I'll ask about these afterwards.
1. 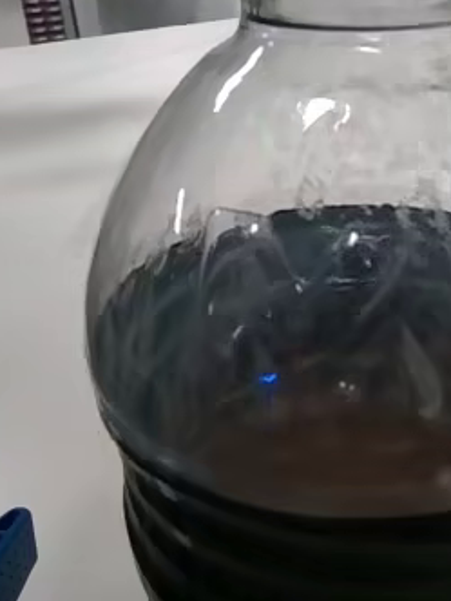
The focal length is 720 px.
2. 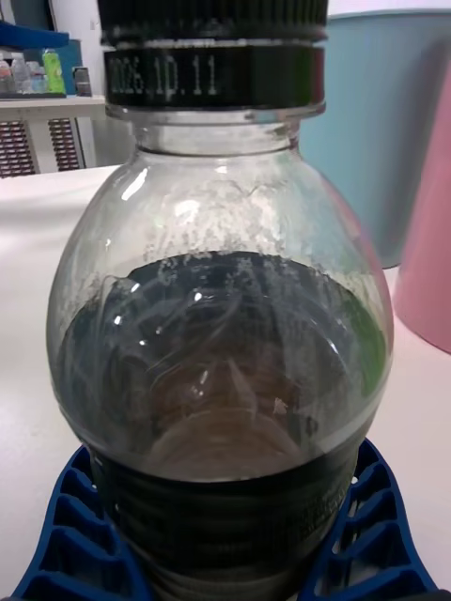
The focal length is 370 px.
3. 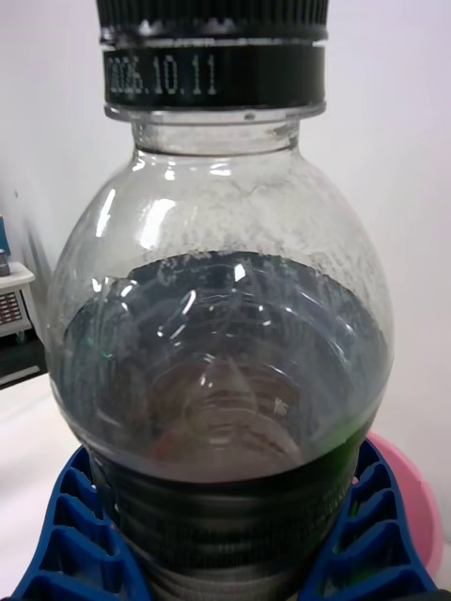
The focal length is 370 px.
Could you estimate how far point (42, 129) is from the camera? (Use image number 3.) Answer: approx. 119.6 cm
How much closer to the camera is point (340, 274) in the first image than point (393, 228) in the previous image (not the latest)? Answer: 29.8 cm
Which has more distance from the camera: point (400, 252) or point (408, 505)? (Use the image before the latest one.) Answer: point (400, 252)
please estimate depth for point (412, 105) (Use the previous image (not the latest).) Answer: approx. 30.2 cm
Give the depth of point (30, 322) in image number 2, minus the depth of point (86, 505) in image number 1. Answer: 8.7 cm
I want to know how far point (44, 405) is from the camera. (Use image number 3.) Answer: approx. 78.2 cm
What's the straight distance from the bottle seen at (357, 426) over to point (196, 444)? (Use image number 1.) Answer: approx. 1.6 cm
